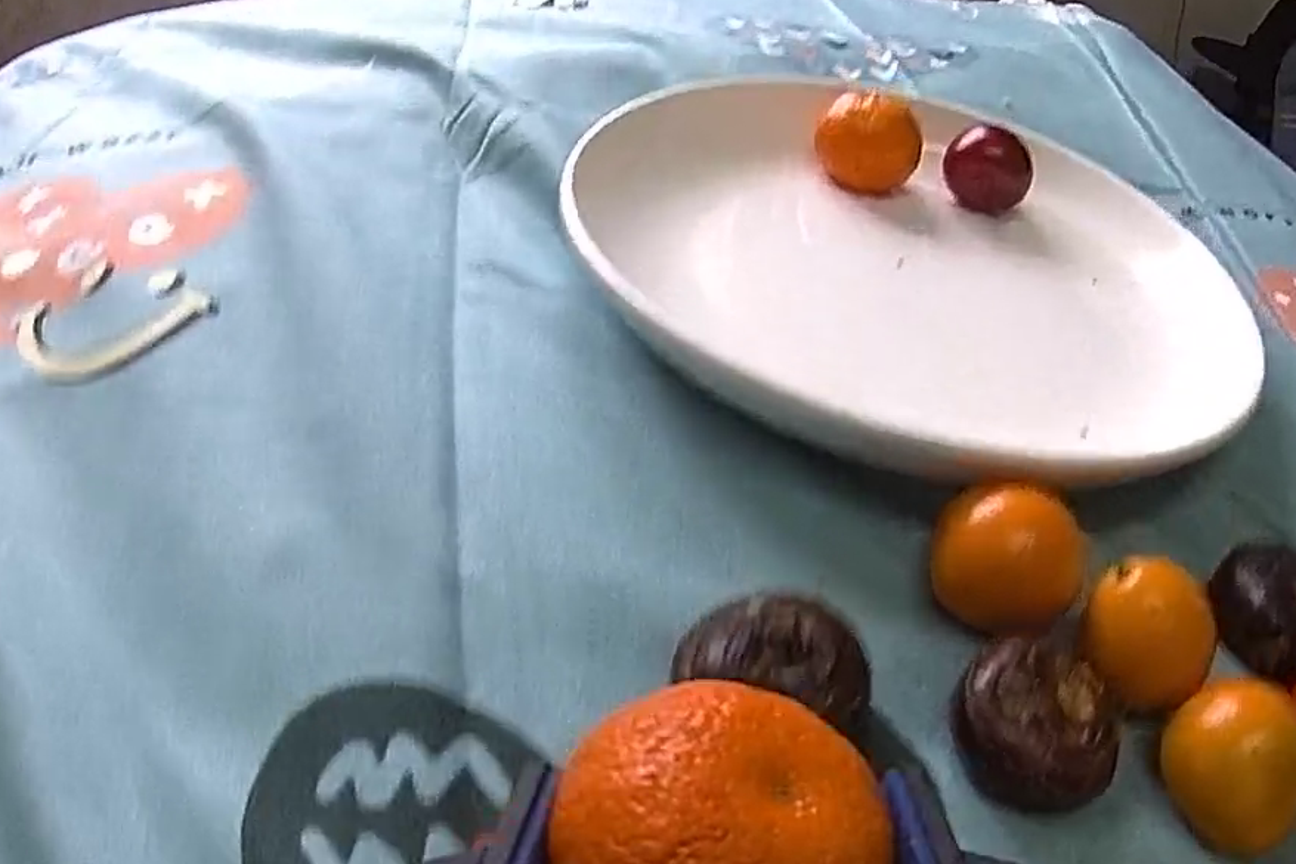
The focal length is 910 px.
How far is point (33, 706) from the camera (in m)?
0.16
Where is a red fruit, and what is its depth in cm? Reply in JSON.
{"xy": [986, 170], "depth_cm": 34.6}
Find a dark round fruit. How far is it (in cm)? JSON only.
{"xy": [1035, 724], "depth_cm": 18.4}
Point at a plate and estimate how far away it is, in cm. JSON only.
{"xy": [1069, 337], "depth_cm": 30.8}
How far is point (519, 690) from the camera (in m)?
0.19
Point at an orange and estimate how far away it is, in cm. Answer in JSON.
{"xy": [715, 824], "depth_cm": 9.6}
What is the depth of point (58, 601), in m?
0.18
